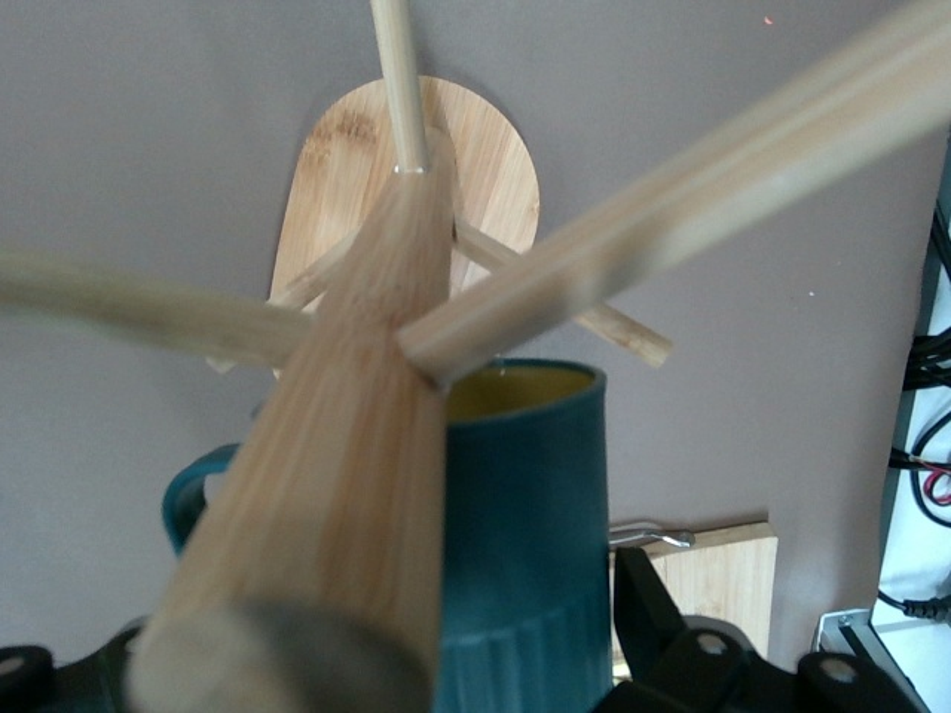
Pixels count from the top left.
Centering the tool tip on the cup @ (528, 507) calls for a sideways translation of 0.8 inches right.
